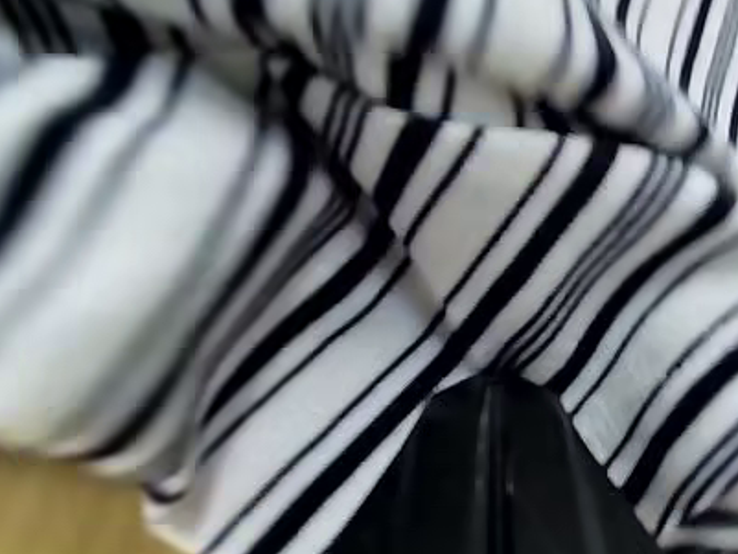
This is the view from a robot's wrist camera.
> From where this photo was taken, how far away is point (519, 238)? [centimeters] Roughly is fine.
8
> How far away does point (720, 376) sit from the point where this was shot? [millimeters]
76
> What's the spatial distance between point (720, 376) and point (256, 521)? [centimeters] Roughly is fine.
8
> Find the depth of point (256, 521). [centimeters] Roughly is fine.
9
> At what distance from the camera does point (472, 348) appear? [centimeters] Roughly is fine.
9
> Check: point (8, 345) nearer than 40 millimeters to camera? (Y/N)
N
